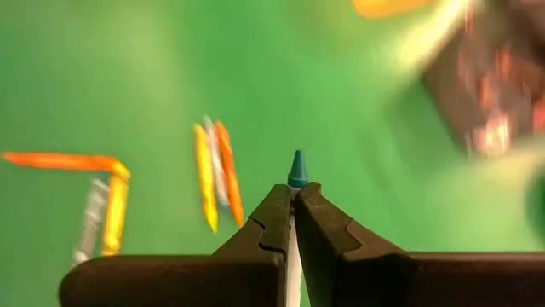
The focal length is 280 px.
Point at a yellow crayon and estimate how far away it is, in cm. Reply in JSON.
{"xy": [203, 149], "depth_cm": 25.7}
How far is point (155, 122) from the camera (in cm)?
26.4
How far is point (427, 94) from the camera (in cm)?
31.1
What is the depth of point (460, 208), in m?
0.275
